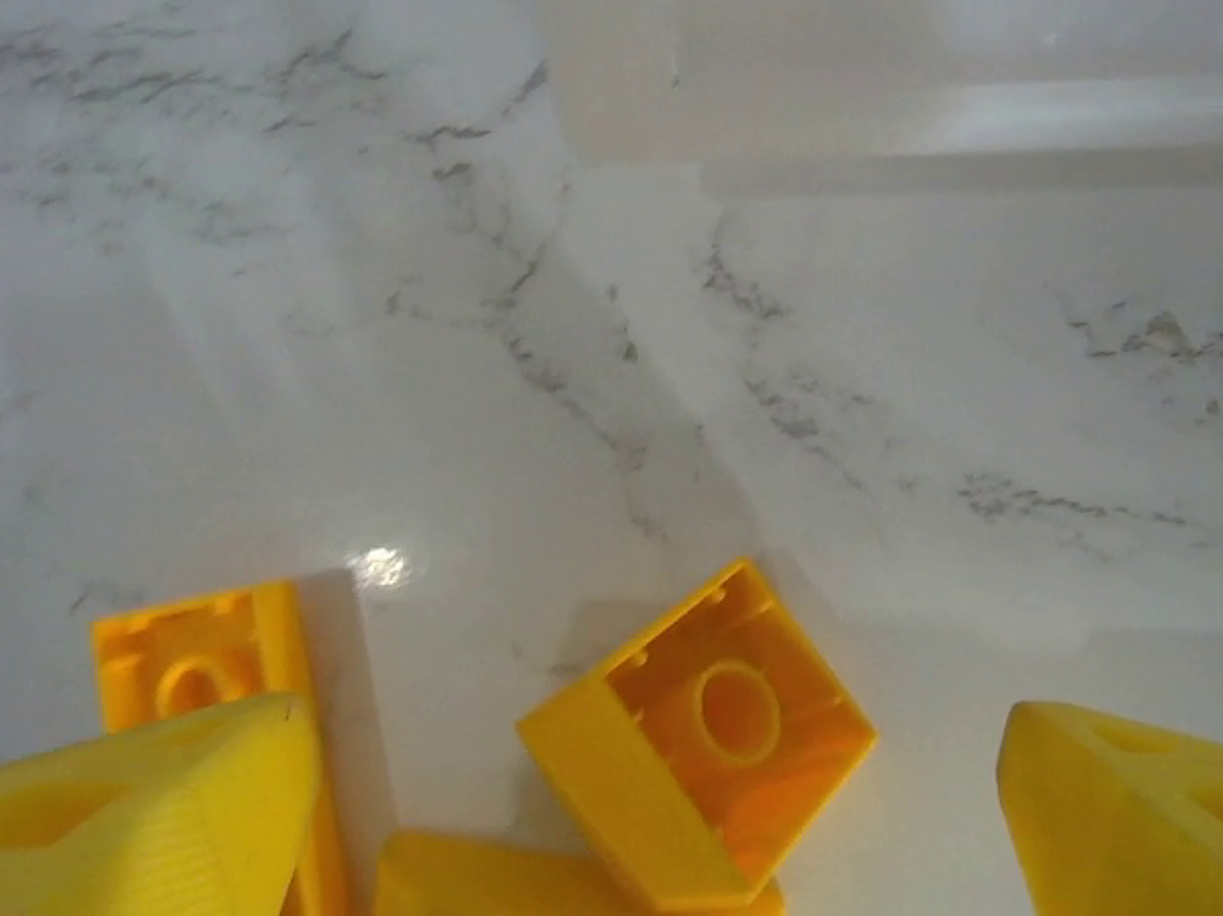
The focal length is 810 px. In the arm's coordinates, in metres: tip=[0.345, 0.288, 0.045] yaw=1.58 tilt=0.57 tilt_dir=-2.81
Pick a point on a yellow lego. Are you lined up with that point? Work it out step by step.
Yellow lego: at (692, 753)
Spot straight below the gripper: (670, 727)
Offset right in the image: about 0.002 m
Offset up in the image: about -0.004 m
Image right, in the arm's axes = (cos(yaw), sin(yaw)) = (cos(1.58), sin(1.58)) = (-0.009, 1.000)
Image up, in the arm's axes = (-sin(yaw), cos(yaw)) = (-1.000, -0.009)
Move = offset right * image right + offset up * image up = 0.002 * (-0.009, 1.000) + (-0.004) * (-1.000, -0.009) = (0.004, 0.002) m
Goal = tip + move = (0.345, 0.288) + (0.004, 0.002) = (0.349, 0.290) m
Length of the move = sqrt(0.004^2 + 0.002^2) = 0.004 m
Lined up (within 0.02 m)? 0.004 < 0.02, so yes
